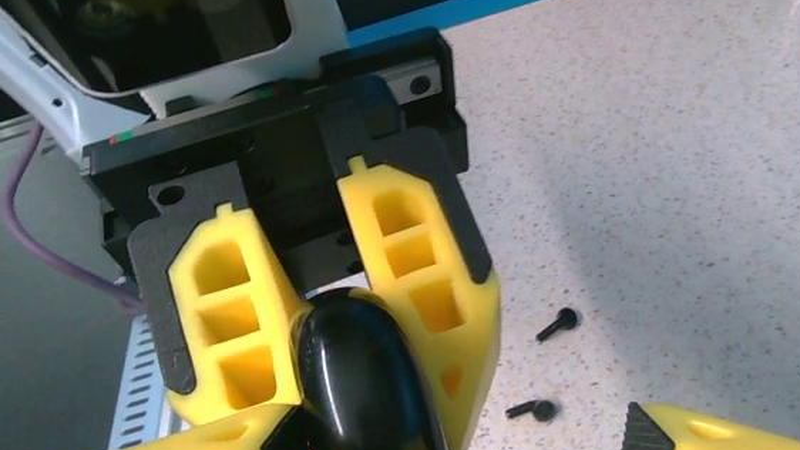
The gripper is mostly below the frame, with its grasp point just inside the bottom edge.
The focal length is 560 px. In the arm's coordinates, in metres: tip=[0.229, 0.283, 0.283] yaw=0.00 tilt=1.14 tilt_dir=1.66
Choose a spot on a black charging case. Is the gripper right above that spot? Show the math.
Black charging case: pixel (373, 425)
Where the gripper would land: (465, 432)
Error right in the picture ≈ -0.012 m
Error up in the picture ≈ -0.002 m
Picture right, in the arm's axes = (cos(yaw), sin(yaw)) = (cos(0.00), sin(0.00)) = (1.000, 0.000)
Picture up, in the arm's axes = (-sin(yaw), cos(yaw)) = (0.000, 1.000)
Move = error right × picture right + error up × picture up = -0.012 × (1.000, 0.000) + (-0.002) × (0.000, 1.000) = (-0.012, -0.002) m
Target = tip + move = (0.229, 0.283) + (-0.012, -0.002) = (0.217, 0.281) m
Length of the move = √((-0.012)² + (-0.002)²) = 0.012 m
Lined up (within 0.02 m)? 0.012 < 0.02, so yes
